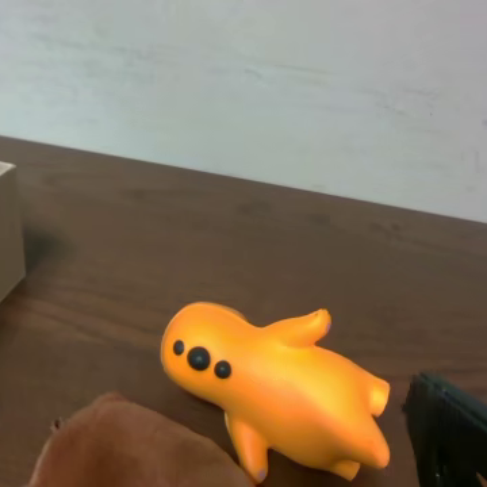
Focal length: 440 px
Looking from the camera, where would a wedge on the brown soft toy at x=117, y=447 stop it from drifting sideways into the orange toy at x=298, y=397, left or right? right
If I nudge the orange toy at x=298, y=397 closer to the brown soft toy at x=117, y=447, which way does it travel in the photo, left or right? left
